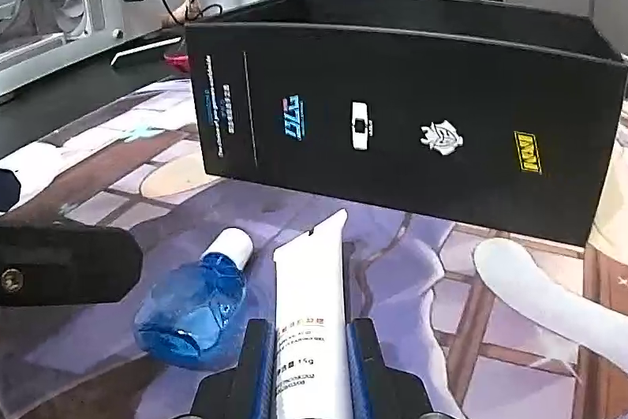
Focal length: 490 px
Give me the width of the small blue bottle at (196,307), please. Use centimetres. Just about 3.0 centimetres.
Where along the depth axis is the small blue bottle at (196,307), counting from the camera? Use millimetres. I'd estimate 141 millimetres.
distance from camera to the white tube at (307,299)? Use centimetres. 12.5 centimetres or so.
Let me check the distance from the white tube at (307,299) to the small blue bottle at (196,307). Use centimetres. Approximately 3.7 centimetres.
